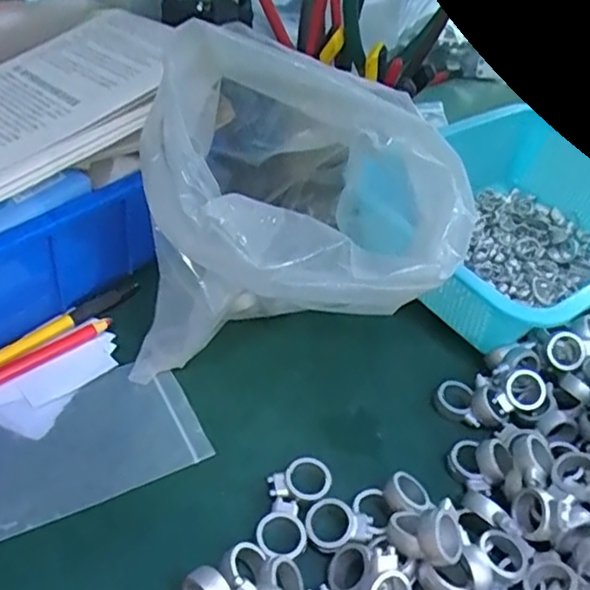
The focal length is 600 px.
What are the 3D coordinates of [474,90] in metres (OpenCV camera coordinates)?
(0.221, -0.251, 0.742)

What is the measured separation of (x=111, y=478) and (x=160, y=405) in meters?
0.05

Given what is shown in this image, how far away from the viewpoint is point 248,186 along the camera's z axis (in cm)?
42.6

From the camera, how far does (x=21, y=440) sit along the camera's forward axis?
0.33 metres

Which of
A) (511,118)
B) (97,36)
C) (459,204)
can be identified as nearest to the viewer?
(459,204)

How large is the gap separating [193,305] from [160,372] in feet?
0.17

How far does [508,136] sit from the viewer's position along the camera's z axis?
53.9cm

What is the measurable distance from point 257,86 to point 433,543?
10.14 inches

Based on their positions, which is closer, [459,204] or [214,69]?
[459,204]

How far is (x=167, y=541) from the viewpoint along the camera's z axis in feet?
0.99

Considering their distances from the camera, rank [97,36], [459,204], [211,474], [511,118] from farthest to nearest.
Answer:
1. [511,118]
2. [97,36]
3. [211,474]
4. [459,204]

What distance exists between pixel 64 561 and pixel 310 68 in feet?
0.89

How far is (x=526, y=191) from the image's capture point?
1.876 ft

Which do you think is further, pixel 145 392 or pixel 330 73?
pixel 145 392

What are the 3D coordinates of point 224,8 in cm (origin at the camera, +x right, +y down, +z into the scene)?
(-4.7, -19.1, 40.2)

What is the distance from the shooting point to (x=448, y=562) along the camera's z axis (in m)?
0.29

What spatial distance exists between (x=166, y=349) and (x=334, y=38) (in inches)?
8.96

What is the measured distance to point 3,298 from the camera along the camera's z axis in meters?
0.39

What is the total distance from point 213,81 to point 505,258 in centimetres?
27.2

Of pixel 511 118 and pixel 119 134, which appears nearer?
pixel 119 134

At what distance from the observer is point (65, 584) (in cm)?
28.6

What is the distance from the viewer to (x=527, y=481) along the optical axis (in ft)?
1.08

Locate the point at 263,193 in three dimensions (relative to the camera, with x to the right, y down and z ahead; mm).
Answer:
(-23, -72, 432)
